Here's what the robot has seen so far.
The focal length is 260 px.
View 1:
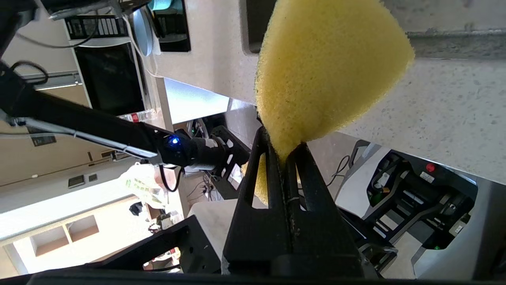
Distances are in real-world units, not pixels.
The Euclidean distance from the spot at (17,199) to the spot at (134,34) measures 2.7 m.
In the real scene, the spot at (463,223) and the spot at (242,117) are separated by 1.8 m, point to point.
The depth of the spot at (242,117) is 2.4 m.
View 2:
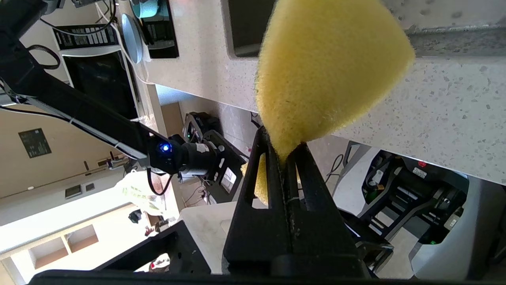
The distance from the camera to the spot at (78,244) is 4.6 m.
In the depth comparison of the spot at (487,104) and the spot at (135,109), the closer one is the spot at (487,104).
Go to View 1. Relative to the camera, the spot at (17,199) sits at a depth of 2.7 m.
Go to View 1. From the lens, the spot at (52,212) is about 2.9 m away.
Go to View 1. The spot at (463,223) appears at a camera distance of 0.9 m.
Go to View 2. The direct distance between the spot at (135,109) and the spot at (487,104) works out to 1.5 m.
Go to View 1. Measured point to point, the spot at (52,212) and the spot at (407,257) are 3.5 m apart.
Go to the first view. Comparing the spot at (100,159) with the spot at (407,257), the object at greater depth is the spot at (100,159).
